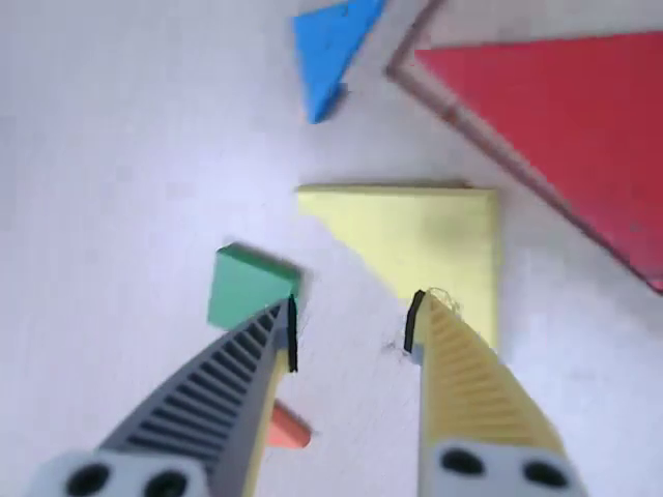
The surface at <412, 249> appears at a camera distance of 0.166 metres.
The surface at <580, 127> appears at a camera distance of 0.136 metres.
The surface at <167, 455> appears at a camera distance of 0.076 metres.
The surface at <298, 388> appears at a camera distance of 0.200 metres.
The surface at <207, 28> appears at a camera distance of 0.172 metres.
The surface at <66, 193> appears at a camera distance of 0.226 metres.
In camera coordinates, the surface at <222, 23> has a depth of 0.169 metres.
